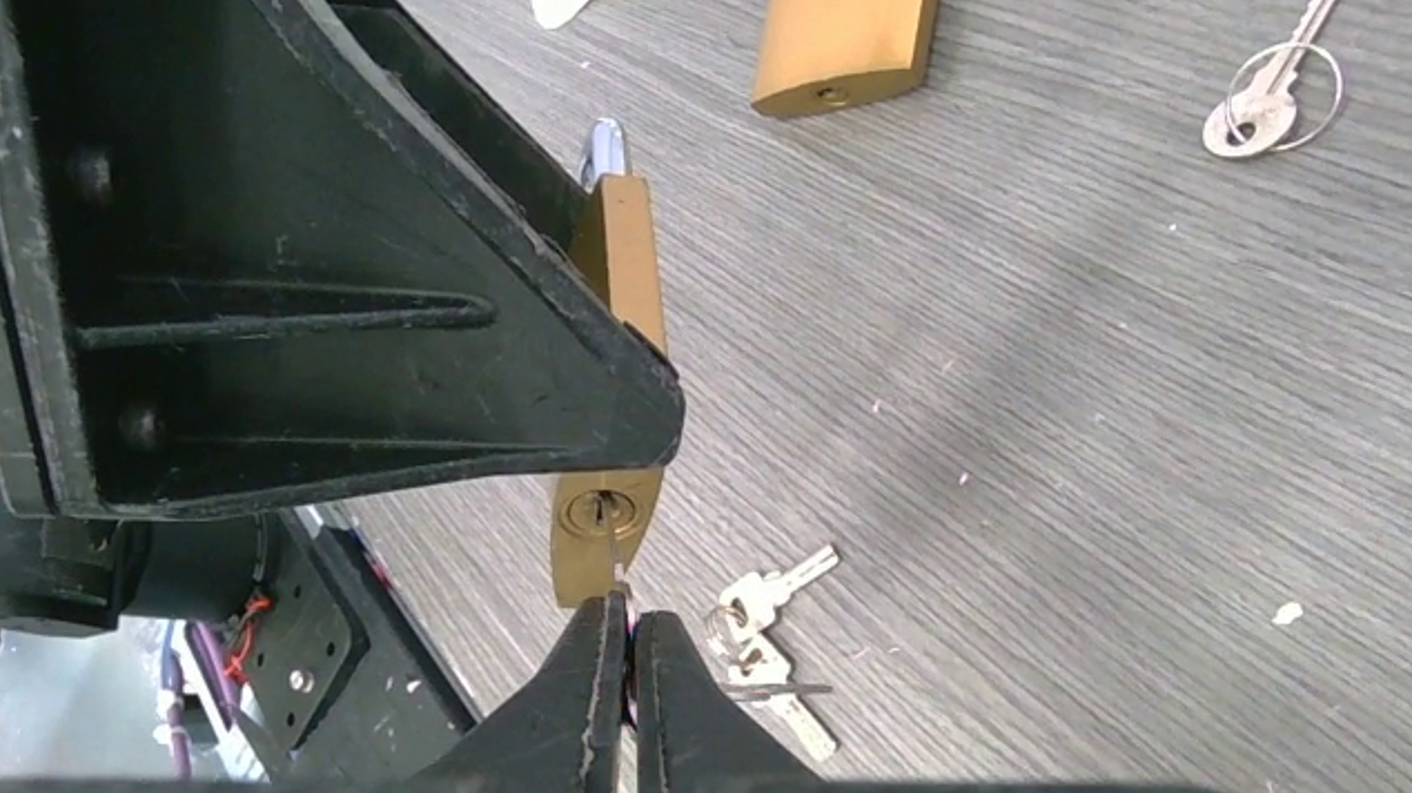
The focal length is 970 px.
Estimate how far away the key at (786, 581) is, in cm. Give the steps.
Actual size: about 4.0 cm
Edge pixels: (724, 623), (833, 550)
Apparent size = sqrt((833 - 724)^2 + (623 - 550)^2) = 131 px
Distance from the camera = focal length * actual size / apparent size = 970 * 4.0 / 131 = 29.6 cm
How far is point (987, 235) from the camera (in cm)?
26.4
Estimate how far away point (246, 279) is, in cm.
11.7
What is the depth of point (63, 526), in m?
0.367
